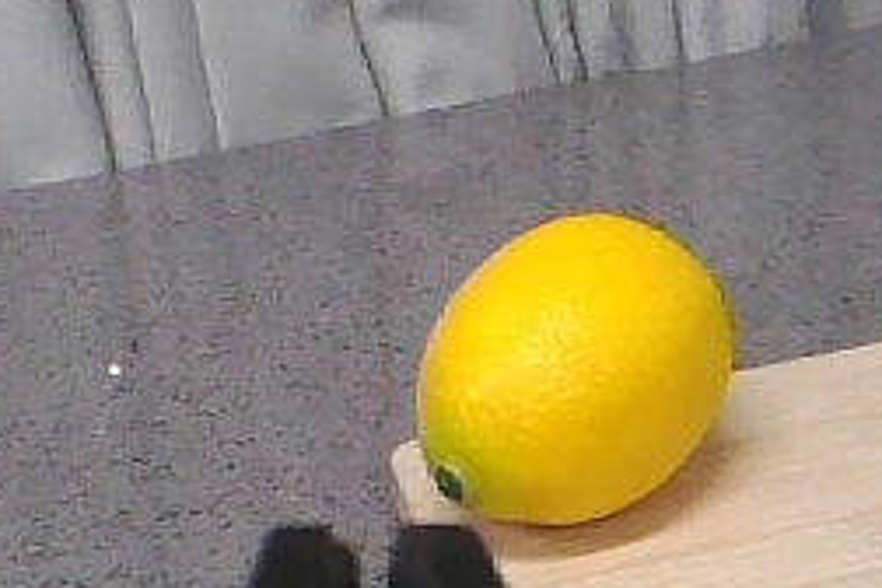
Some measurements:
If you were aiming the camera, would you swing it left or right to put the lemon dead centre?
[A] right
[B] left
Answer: A
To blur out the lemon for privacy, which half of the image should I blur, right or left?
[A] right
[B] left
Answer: A
